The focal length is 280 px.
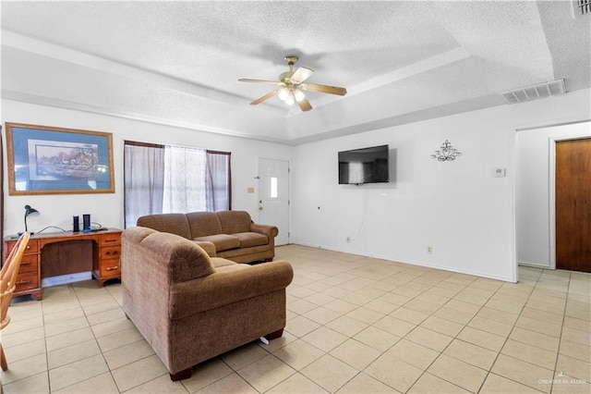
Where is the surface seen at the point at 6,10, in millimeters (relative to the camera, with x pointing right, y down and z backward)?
(-2581, -1659, -2473)

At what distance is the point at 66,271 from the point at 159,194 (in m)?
1.69

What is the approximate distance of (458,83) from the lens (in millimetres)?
3633

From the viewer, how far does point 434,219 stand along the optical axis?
4730 mm

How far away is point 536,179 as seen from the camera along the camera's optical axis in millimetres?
4867

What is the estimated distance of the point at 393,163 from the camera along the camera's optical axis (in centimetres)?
524

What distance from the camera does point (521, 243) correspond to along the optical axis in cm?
502

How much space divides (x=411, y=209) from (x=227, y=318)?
3.98 meters

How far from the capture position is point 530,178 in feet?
16.2

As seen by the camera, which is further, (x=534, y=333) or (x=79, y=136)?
(x=79, y=136)

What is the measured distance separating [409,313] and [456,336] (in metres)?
0.51

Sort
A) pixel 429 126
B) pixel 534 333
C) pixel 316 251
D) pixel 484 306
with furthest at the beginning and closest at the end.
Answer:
1. pixel 316 251
2. pixel 429 126
3. pixel 484 306
4. pixel 534 333

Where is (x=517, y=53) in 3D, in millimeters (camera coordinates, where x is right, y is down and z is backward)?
(2231, -1443, -2787)

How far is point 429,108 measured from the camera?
4.22 metres

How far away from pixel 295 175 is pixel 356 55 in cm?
406

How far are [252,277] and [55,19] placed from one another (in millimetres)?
3042

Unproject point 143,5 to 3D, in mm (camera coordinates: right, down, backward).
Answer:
(-1319, -1664, -2408)

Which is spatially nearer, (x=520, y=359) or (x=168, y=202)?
(x=520, y=359)

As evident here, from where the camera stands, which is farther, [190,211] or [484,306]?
[190,211]

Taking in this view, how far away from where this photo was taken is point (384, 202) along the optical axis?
5.38 m

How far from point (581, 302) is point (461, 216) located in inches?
65.3

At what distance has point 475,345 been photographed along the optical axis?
235 centimetres

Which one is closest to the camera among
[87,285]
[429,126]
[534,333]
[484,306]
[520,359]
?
[520,359]
